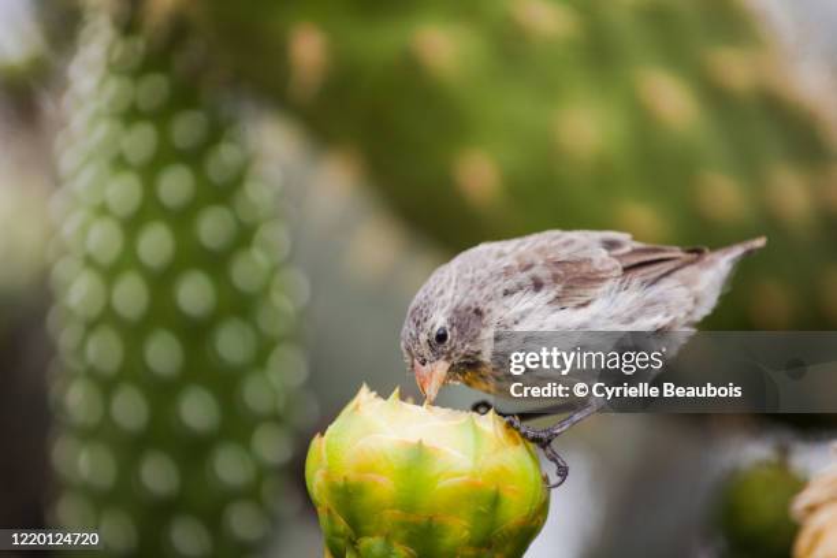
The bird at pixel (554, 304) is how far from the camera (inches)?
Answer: From the lens, the bird at pixel (554, 304) is about 16.6 in away.
